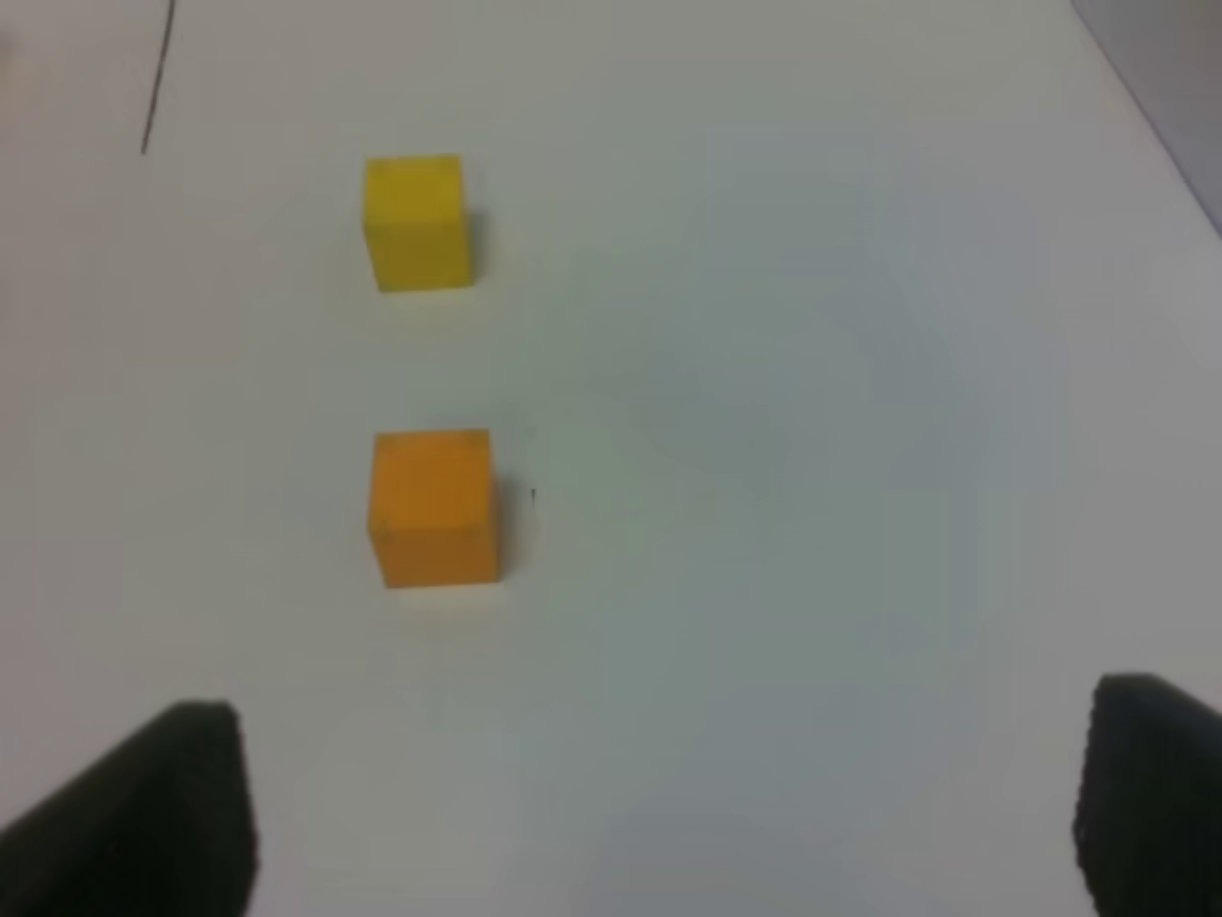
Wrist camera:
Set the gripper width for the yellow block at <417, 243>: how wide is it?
4.1 centimeters.
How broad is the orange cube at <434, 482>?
4.1 centimeters.
